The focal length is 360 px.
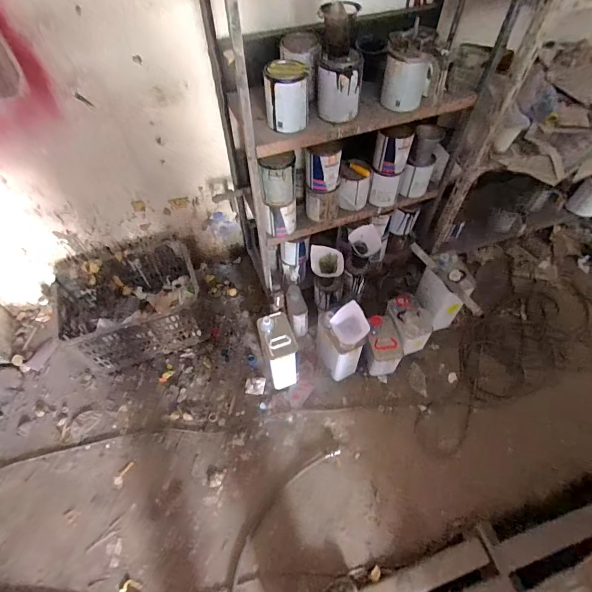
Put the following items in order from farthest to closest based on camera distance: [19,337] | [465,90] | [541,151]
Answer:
[19,337] → [541,151] → [465,90]

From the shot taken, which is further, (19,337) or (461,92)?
(19,337)

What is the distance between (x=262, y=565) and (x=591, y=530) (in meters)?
1.042

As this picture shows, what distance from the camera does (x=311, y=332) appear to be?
5.017ft

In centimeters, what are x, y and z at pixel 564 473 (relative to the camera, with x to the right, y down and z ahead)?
(95.6, 63.3, 129.7)

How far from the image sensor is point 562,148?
1280mm

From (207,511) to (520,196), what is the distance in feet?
5.816

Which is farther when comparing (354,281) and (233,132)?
(354,281)

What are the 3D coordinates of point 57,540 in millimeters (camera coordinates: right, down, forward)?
(-750, 768, 1143)

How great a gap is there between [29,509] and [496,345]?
1.797 meters

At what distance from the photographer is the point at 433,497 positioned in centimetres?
121.1

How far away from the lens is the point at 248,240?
5.363 feet

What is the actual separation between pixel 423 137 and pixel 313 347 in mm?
849

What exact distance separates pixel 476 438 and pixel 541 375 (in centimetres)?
38.9

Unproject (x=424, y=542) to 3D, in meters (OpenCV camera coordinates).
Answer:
(0.399, 0.766, 1.131)

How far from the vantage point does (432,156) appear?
47.23 inches

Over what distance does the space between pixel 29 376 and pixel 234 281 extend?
89.2 cm

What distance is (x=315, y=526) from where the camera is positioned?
1.143 metres

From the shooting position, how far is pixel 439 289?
4.470ft

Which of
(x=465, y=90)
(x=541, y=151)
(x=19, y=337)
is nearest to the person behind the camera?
(x=465, y=90)

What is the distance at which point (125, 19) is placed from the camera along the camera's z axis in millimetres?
903

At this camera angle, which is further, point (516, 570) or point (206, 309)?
point (206, 309)

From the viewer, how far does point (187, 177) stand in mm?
1319
